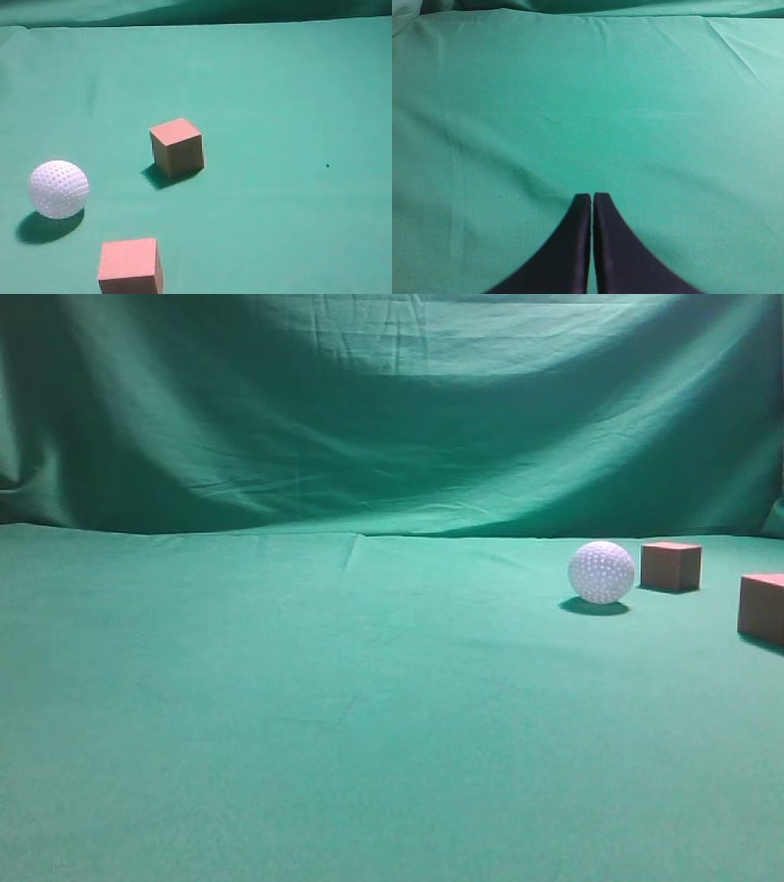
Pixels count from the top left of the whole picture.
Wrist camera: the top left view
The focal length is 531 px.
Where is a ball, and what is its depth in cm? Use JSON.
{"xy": [60, 189], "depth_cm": 34.8}
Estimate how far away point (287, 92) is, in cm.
49.9
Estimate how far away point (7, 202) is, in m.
0.394
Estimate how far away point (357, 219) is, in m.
0.348
